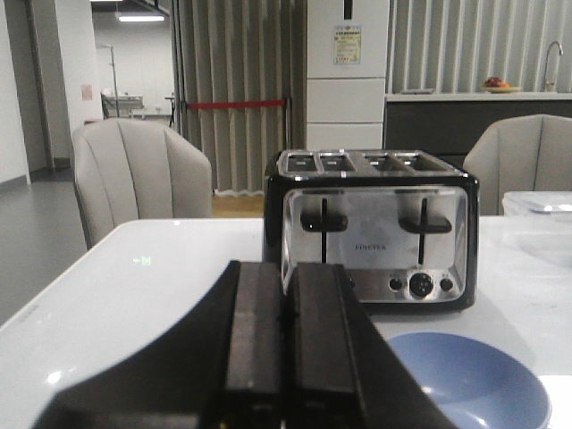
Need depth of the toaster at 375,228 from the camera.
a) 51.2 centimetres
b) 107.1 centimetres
a)
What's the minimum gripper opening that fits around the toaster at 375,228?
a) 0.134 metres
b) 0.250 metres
b)
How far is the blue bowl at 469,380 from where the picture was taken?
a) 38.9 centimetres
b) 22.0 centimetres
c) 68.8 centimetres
a)
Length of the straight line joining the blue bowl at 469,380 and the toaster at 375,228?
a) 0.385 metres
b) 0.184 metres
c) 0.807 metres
b)
